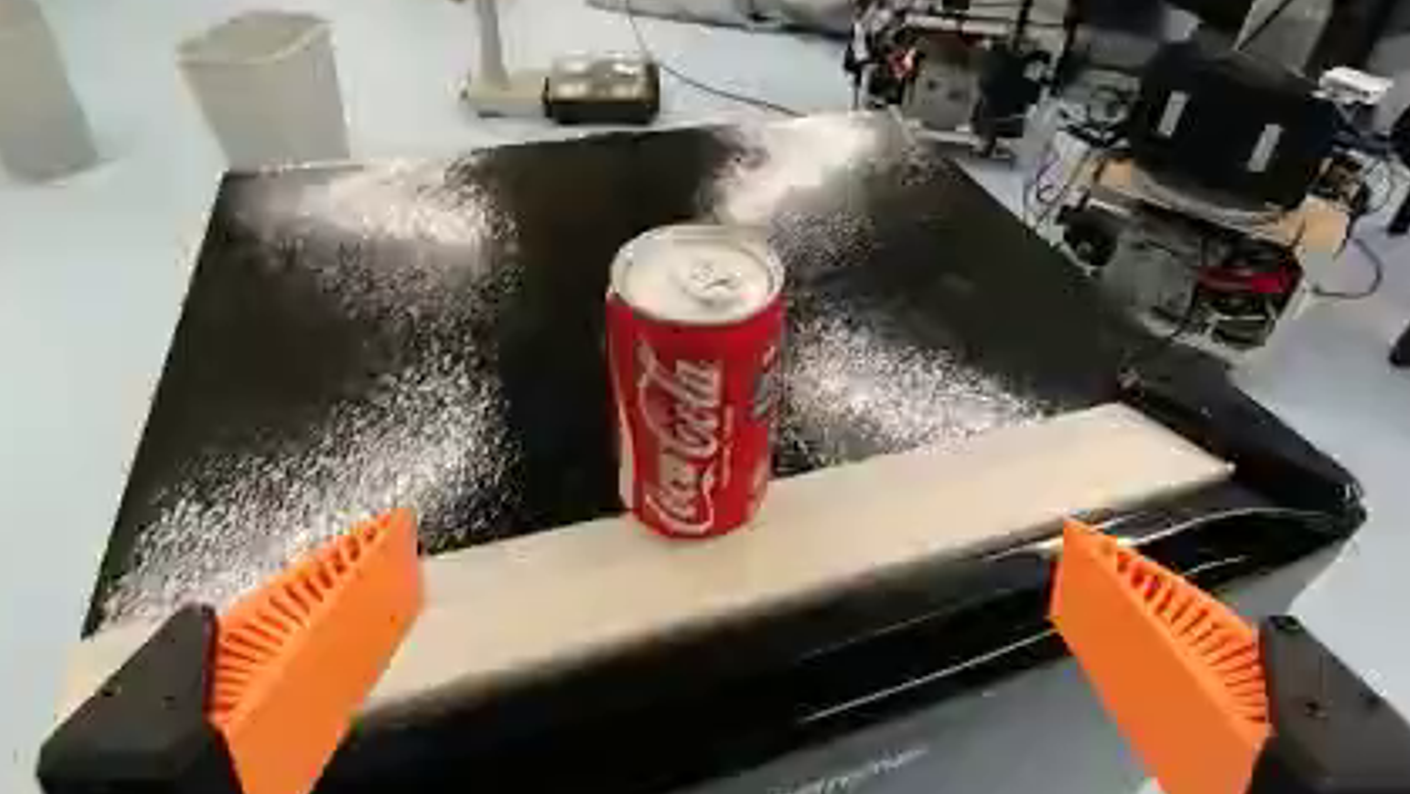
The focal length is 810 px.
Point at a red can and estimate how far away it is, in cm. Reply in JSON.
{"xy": [694, 287], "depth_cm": 24.9}
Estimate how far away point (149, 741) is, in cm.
10.9
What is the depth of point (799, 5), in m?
3.074
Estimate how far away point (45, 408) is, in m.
1.380
